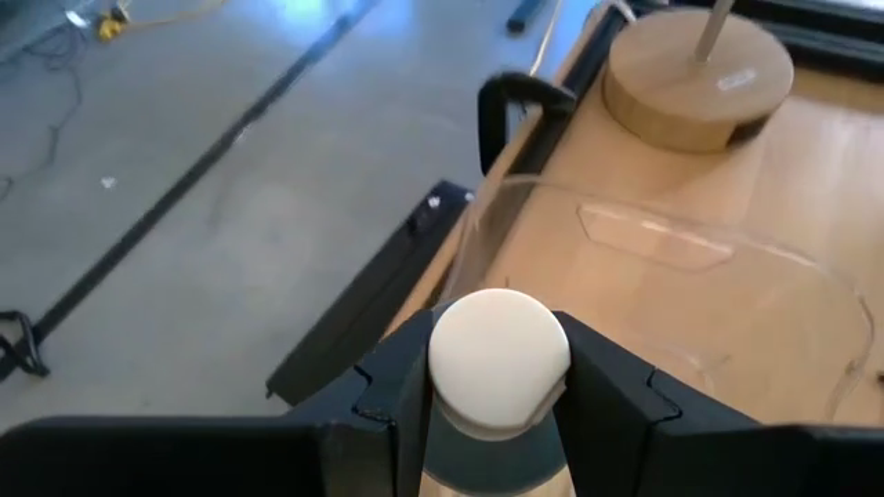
Question: Set the gripper width for the white cap: how wide is it?
A. 6 mm
B. 3 mm
C. 13 mm
D. 27 mm
Answer: D.

Question: What's the distance to the white cap from the camera position?
A. 166 mm
B. 85 mm
Answer: B.

